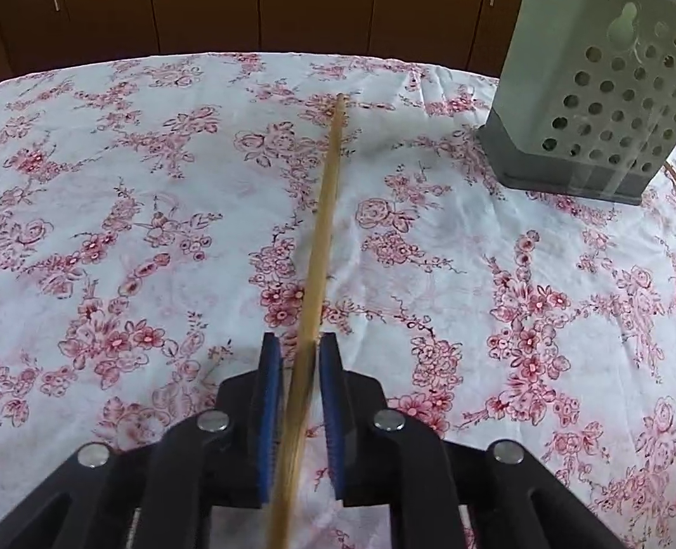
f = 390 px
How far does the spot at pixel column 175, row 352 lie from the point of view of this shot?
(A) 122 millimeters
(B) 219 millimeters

A

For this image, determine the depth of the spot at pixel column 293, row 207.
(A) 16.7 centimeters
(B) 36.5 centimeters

A

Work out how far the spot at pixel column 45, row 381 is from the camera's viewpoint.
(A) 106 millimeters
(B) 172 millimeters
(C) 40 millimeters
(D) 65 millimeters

A

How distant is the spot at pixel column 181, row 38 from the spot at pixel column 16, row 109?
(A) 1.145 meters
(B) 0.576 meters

A

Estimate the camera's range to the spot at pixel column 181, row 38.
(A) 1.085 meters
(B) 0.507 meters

A

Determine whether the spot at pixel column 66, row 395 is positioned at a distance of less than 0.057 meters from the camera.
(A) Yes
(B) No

B

